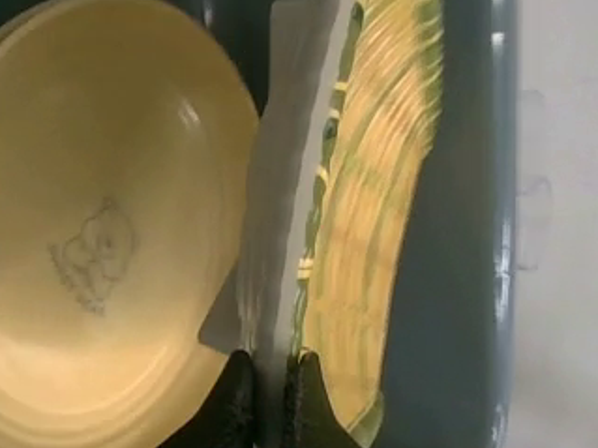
depth from camera for the spot at (492, 392)
1. 39.8 cm
2. 20.0 cm
1
Let me check the distance from the spot at (280, 360) to the spot at (418, 443).
1. 30.6 cm
2. 59.8 cm
3. 15.7 cm
1
Give me the range from the camera to the spot at (486, 203).
1. 56.8 cm
2. 35.6 cm
3. 144.6 cm
4. 90.6 cm
2
The spot at (96, 32) vs the spot at (280, 360), which is nearer the lens?
1. the spot at (96, 32)
2. the spot at (280, 360)
2
how about the spot at (572, 158), is it farther than 34 cm from the camera
1. No
2. Yes
2
From the camera's point of view, is the spot at (418, 443) more than 65 cm away?
1. Yes
2. No
2
